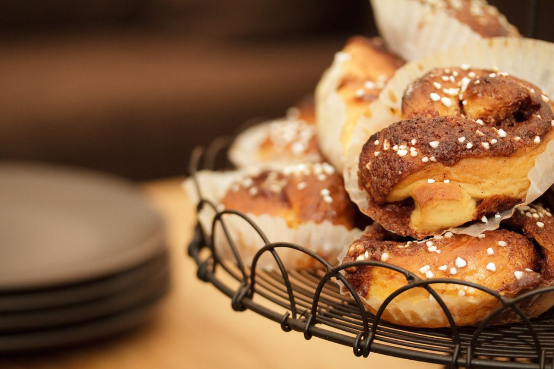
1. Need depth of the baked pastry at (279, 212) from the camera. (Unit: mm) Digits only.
457
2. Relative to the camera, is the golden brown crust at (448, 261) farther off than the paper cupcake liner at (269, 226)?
Nope.
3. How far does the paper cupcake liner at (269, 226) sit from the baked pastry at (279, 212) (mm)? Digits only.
9
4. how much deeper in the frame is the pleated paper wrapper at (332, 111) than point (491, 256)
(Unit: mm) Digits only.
93
